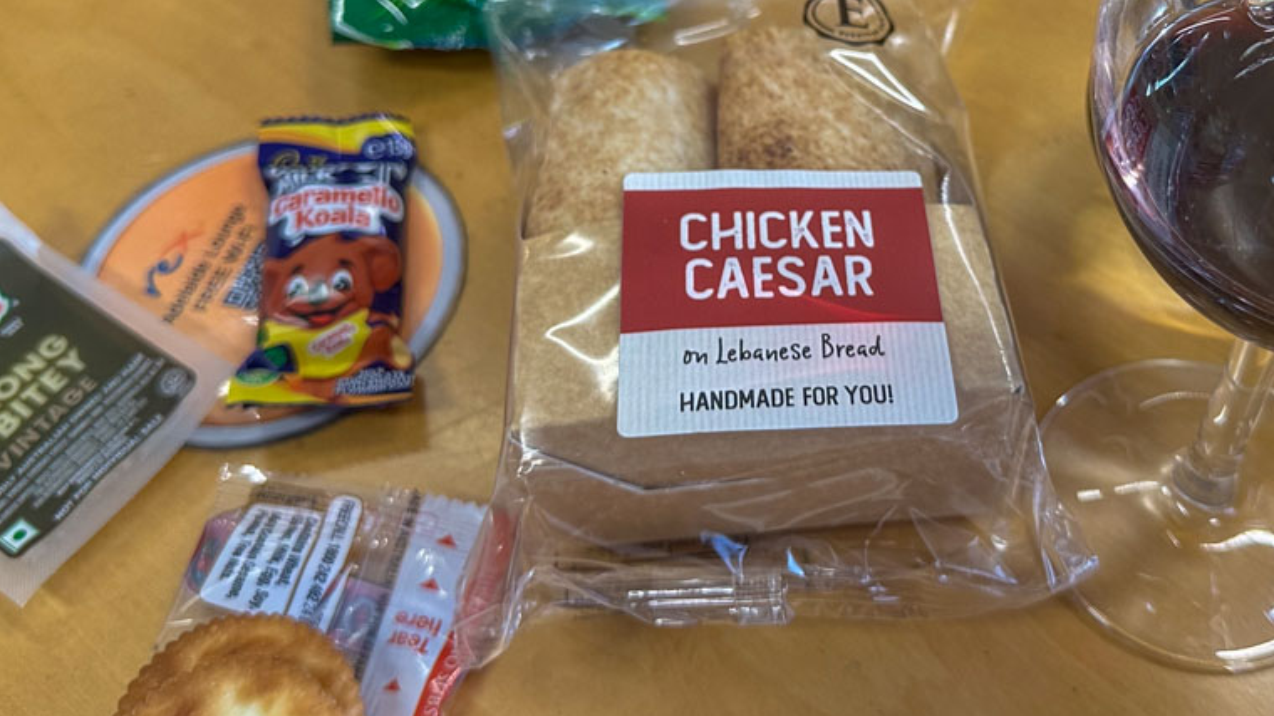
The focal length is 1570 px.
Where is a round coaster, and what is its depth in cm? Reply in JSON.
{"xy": [220, 272], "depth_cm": 36.6}
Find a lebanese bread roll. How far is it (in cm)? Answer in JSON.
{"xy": [800, 109], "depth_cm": 35.8}
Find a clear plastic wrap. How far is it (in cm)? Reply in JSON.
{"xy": [758, 306], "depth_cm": 31.7}
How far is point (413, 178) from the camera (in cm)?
38.4
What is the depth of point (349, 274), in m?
0.358
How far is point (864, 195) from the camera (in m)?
0.334
